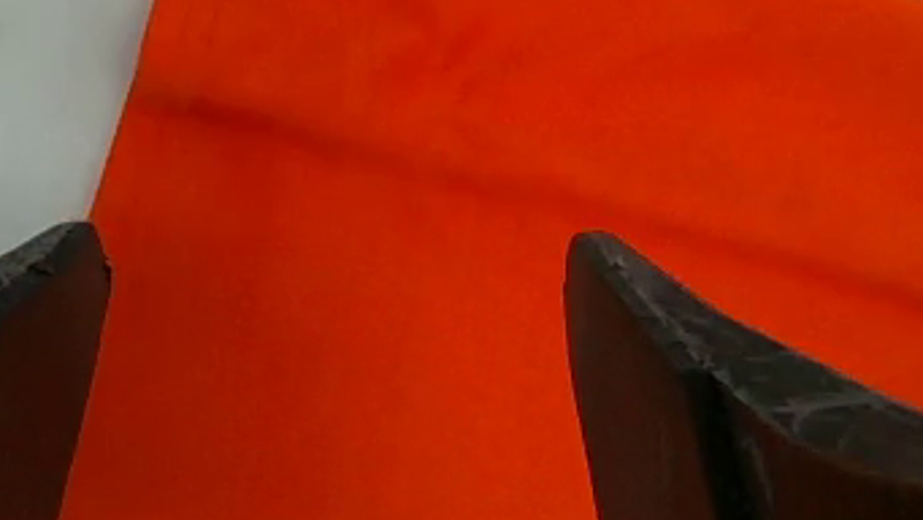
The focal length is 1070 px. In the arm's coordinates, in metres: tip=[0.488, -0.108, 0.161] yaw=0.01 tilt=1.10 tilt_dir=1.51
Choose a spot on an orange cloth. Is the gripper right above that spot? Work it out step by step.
Orange cloth: at (426, 63)
Going straight down, the gripper lands at: (273, 305)
Offset right in the image ≈ 0.041 m
Offset up in the image ≈ 0.067 m
Image right, in the arm's axes = (cos(yaw), sin(yaw)) = (cos(0.01), sin(0.01)) = (1.000, 0.010)
Image up, in the arm's axes = (-sin(yaw), cos(yaw)) = (-0.010, 1.000)
Move = offset right × image right + offset up × image up = 0.041 × (1.000, 0.010) + 0.067 × (-0.010, 1.000) = (0.040, 0.067) m
Goal = tip + move = (0.488, -0.108) + (0.040, 0.067) = (0.528, -0.041) m
Length of the move = √(0.040² + 0.067²) = 0.078 m
Lined up (within 0.02 m)? 0.078 ≥ 0.02, so no
